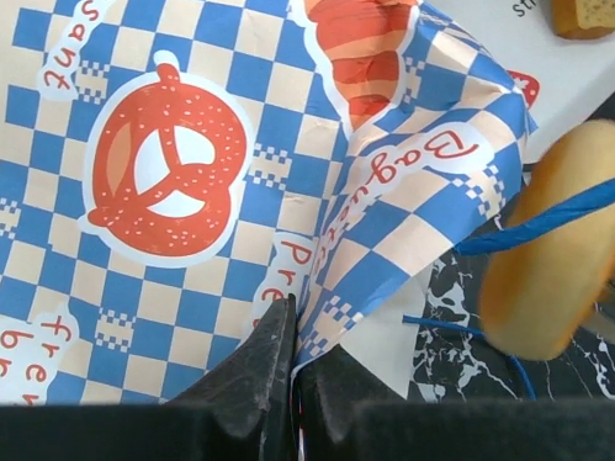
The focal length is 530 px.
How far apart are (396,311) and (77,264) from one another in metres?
0.226

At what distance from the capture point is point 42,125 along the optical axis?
0.181 m

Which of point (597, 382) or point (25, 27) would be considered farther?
point (597, 382)

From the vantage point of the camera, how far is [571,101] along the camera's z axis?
42.0 cm

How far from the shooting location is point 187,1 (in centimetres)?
16.9

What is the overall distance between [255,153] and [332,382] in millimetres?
93

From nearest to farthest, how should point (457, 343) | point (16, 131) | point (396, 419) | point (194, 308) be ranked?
point (396, 419)
point (194, 308)
point (16, 131)
point (457, 343)

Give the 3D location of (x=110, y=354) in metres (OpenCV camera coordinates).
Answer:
(-0.063, 0.040, 0.170)

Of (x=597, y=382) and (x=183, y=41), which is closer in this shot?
(x=183, y=41)

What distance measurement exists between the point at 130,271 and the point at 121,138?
4.3 centimetres

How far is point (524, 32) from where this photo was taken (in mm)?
427

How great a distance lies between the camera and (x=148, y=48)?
17.1 centimetres

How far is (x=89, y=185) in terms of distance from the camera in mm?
177

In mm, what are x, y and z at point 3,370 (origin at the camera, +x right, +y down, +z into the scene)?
(-105, 48, 180)

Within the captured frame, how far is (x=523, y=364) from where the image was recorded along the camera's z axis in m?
0.367

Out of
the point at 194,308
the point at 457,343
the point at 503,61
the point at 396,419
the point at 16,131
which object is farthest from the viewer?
the point at 503,61

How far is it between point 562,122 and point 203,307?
0.353 m

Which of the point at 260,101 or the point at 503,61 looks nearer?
the point at 260,101

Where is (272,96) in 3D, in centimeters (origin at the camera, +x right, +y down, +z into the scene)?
(-1.1, -4.1, 16.5)

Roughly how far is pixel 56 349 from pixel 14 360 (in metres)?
0.017

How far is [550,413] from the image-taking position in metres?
0.034

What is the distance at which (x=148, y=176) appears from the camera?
0.171 meters

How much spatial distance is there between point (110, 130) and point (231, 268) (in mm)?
62
